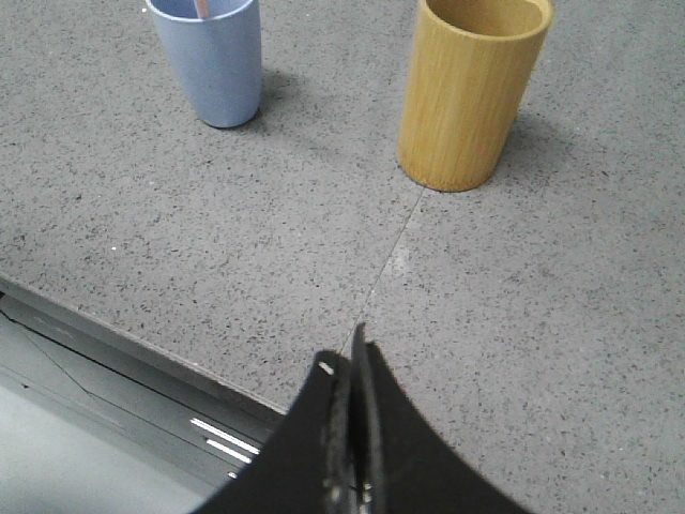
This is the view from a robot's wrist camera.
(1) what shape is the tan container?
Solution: it's a round, open-topped cylinder.
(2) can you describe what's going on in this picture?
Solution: a dark gripper reaches in from the bottom over a grey speckled surface. near the top there's a blue cup with something pale pink sticking into it, and a tan, wood-coloured cup to its right. the surface ends in an edge at the lower left, with a smooth grey area below it.
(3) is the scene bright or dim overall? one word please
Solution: bright
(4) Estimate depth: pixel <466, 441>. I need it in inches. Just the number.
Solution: 11.7
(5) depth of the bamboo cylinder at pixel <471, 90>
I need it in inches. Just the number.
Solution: 12.9
